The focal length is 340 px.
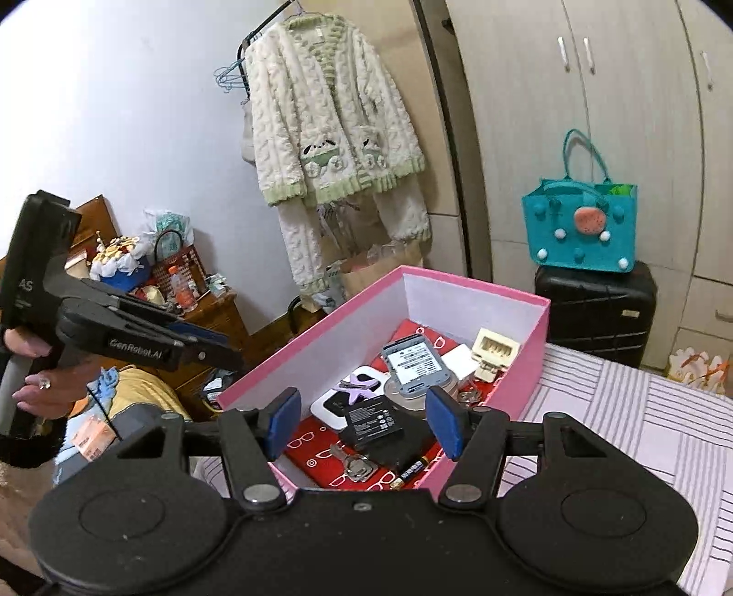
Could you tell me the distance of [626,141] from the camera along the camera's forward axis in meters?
0.625

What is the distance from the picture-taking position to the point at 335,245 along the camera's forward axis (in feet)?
5.410

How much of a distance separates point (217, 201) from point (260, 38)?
82.8cm

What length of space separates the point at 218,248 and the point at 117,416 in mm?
933

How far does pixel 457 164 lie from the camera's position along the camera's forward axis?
2.648ft

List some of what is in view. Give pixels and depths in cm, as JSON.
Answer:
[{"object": "knitted cardigan", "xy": [330, 119], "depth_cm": 94.5}, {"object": "black battery", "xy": [374, 421], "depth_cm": 33.8}]

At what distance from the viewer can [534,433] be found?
8.2cm

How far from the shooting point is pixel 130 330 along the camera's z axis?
0.569 feet

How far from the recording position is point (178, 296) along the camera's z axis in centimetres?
116.1

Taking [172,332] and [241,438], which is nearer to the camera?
[241,438]

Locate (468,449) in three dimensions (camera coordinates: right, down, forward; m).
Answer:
(0.025, 0.031, 0.074)

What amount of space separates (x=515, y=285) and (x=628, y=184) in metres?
0.560

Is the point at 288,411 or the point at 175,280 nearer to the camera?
the point at 288,411

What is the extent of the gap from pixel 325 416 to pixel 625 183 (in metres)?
0.981

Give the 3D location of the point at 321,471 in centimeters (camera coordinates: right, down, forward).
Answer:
(-4.0, 15.6, 32.3)

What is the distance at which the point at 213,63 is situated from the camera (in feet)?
3.791

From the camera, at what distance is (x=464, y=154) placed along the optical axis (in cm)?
112.2

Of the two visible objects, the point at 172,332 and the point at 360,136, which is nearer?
the point at 172,332
